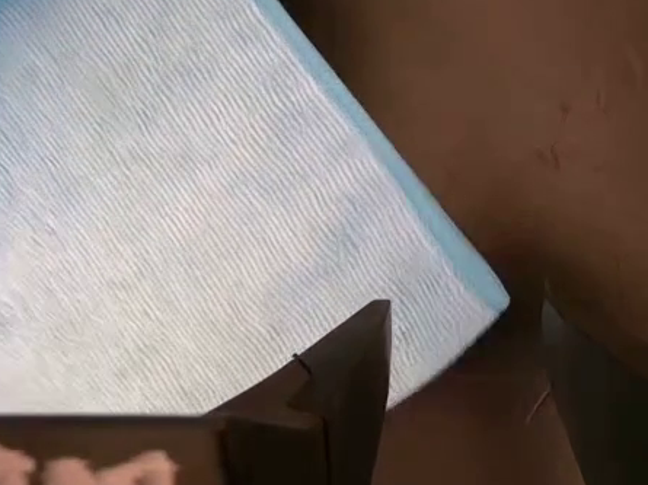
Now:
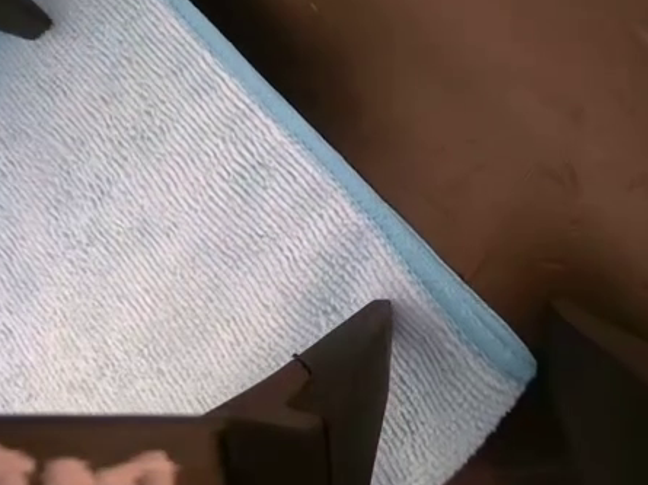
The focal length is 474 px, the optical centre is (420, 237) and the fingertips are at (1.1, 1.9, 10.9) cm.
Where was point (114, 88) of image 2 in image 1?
[162, 21]
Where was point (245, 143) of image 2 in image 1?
[287, 93]
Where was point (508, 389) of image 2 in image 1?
[487, 314]
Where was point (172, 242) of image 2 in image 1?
[213, 171]
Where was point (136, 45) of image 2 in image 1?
out of view
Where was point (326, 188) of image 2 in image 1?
[354, 140]
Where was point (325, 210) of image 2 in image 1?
[352, 159]
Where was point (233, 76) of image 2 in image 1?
[278, 28]
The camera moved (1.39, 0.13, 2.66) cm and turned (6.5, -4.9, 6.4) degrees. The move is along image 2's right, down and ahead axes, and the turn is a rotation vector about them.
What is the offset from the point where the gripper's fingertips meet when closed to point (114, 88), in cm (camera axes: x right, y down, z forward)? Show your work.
Same point in image 1: (162, 21)
Lens distortion: small
With the camera's turn undone = (162, 21) rotated by (-6.5, 4.9, -6.4) degrees = (204, 115)
Parallax in x = 204 - 114 = 90 px
Pixels from centre = 204 - 420 = -216 px
Depth = (focal length * move right - pixels from centre * move ahead) / parallax = (474 * 1.39 - (-216) * 2.66) / 90 = (658.86 - (-574.56)) / 90 = 1233.42 / 90 = 13.7 cm
Right of the camera ≈ -9.0 cm
Down from the camera ≈ -4.4 cm
From the fingertips = (right, down, depth) - fingertips = (-9.0, -4.4, 13.7) - (1.1, 1.9, 10.9) = (-10.1, -6.3, 2.8) cm
Would the fingertips close on that exact spot? no
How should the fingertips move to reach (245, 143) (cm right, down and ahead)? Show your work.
Same point in image 1: (287, 93)
Lens distortion: small
With the camera's turn undone = (287, 93) rotated by (-6.5, 4.9, -6.4) degrees = (321, 165)
Parallax in x = 321 - 245 = 76 px
Pixels from centre = 321 - 420 = -99 px
Depth = (focal length * move right - pixels from centre * move ahead) / parallax = (474 * 1.39 - (-99) * 2.66) / 76 = (658.86 - (-263.34)) / 76 = 922.2 / 76 = 12.1 cm
Right of the camera = (x - centre x) * depth / focal length = (245 - 420) * 12.1 / 474 = -4.5 cm
Down from the camera = (y - centre y) * depth / focal length = (143 - 237) * 12.1 / 474 = -2.4 cm
From the fingertips = (right, down, depth) - fingertips = (-4.5, -2.4, 12.1) - (1.1, 1.9, 10.9) = (-5.6, -4.3, 1.2) cm
Would the fingertips close on that exact spot? no
